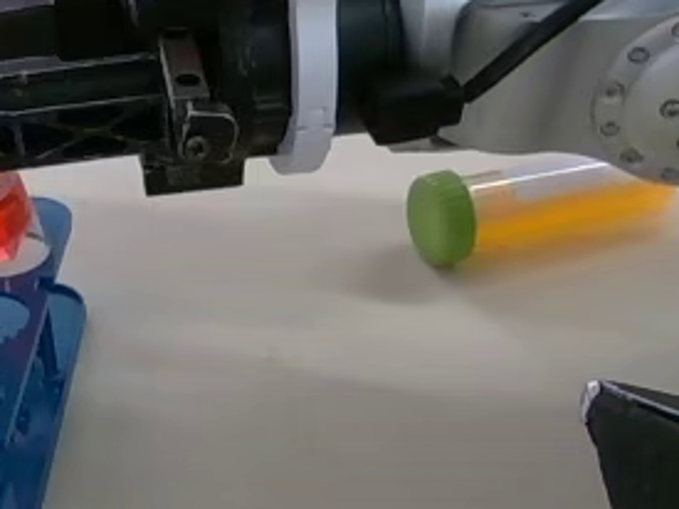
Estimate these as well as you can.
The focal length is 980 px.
What's the depth of the surface at (458, 1) in this frame? Report lengths in mm. A rough figure will do.
Answer: 264mm
Who's closer to the camera, the surface at (139, 399) or the surface at (213, 132)?
Answer: The surface at (213, 132)
i need the depth for the surface at (401, 369)
Report lengths in mm. A rough figure will do.
Answer: 337mm
Kindly provide the distance between the surface at (401, 369) and the surface at (139, 399). Report lengths in mm. A rough figure will do.
Answer: 89mm
